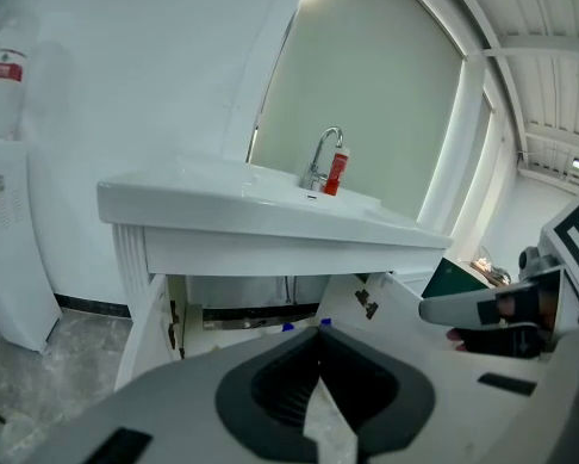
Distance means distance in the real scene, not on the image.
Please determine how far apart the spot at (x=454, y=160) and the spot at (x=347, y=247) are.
174.7 cm
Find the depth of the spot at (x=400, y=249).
44.3 cm
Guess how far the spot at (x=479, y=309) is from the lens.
9.2 cm
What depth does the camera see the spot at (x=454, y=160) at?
118.6 cm
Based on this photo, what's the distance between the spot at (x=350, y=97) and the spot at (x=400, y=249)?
89.4 cm
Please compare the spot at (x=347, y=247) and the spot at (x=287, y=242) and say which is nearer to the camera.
the spot at (x=287, y=242)
